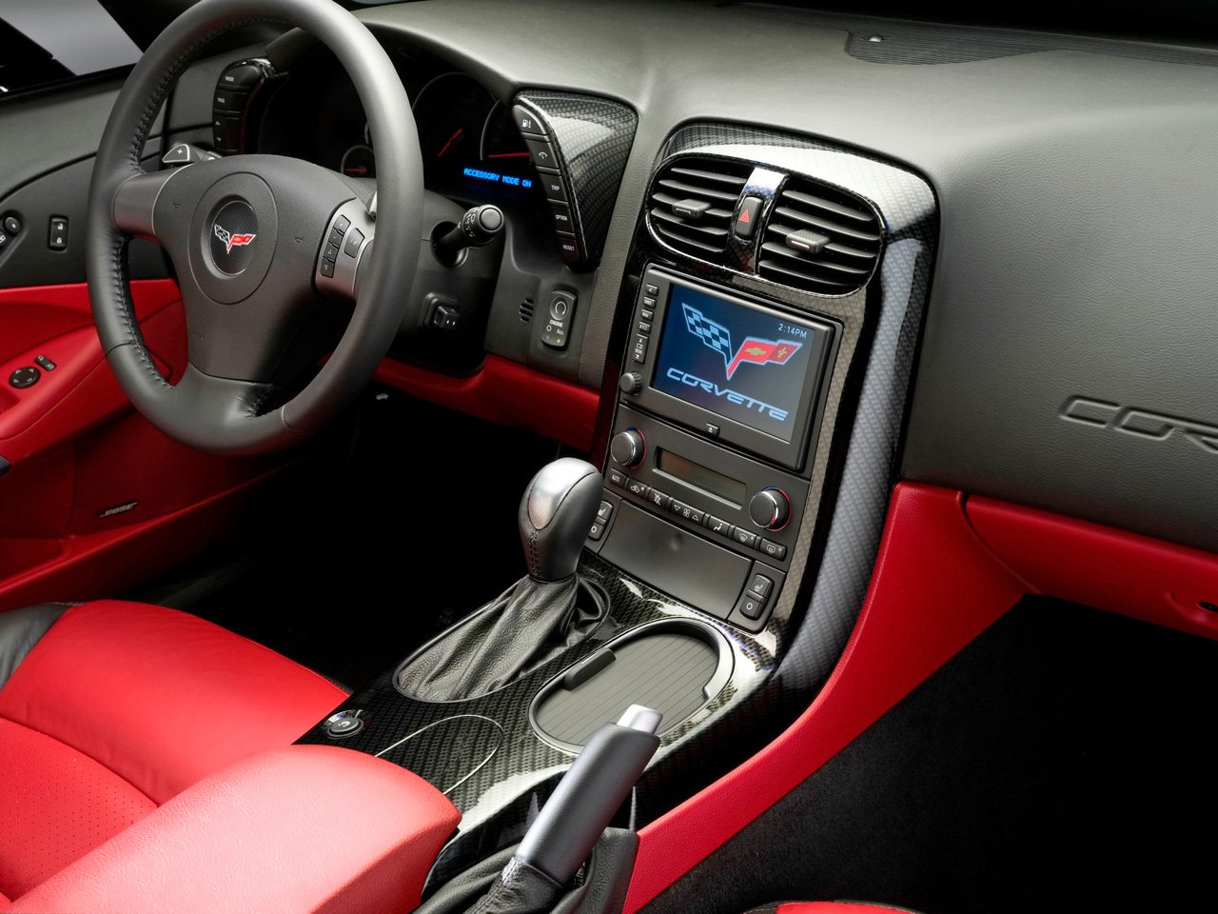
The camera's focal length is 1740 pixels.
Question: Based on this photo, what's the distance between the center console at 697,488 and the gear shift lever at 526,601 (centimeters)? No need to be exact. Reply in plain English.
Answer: The distance separating the center console at 697,488 and the gear shift lever at 526,601 is roughly 14 centimeters.

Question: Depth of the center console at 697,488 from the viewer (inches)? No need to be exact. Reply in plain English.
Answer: The estimated depth of the center console at 697,488 from the camera is 47 inches.

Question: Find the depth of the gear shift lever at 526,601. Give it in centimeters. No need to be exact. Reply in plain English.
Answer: Looking through the camera, the gear shift lever at 526,601 is about 116 centimeters away.

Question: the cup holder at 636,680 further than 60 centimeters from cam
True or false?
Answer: True.

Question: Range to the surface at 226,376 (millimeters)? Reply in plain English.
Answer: From the viewpoint of this photo, the surface at 226,376 is 1225 millimeters away.

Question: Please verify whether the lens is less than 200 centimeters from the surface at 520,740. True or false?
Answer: True.

